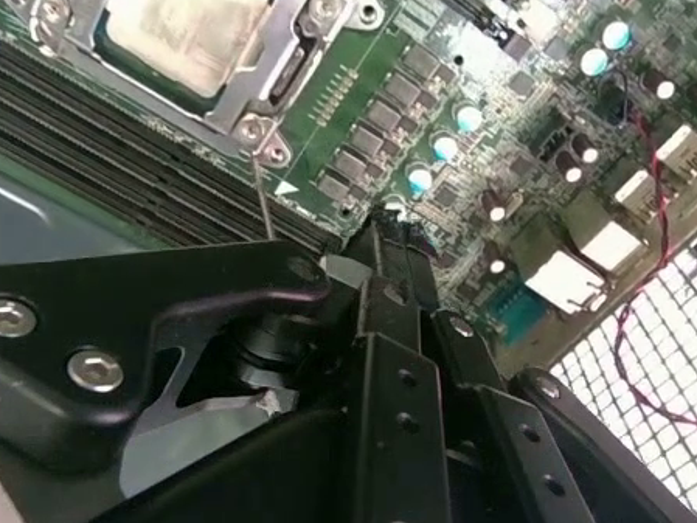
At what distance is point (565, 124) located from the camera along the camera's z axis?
0.208 metres

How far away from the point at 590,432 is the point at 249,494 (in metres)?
0.065

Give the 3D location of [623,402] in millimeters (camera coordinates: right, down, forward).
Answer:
(81, 42, 181)

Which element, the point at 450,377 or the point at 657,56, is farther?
the point at 657,56

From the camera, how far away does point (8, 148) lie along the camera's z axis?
0.217 m

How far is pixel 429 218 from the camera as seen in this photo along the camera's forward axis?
0.751 feet

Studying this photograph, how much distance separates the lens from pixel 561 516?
0.248 ft

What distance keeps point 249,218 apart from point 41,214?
0.075m

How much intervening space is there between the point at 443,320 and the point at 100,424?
0.247 ft

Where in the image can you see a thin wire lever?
(263, 194)

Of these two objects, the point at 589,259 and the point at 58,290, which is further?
the point at 589,259

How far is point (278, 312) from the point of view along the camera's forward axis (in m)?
0.105

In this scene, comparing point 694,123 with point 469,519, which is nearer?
point 469,519

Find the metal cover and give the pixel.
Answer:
(295,41)

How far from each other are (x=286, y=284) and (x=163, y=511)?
0.160ft

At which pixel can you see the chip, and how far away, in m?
[187,0], 0.185 m

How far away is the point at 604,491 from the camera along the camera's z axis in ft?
0.320

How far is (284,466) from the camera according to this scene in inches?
2.92

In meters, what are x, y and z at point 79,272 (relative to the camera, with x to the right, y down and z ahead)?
(-0.036, 0.001, 0.082)

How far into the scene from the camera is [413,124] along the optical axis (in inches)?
8.23
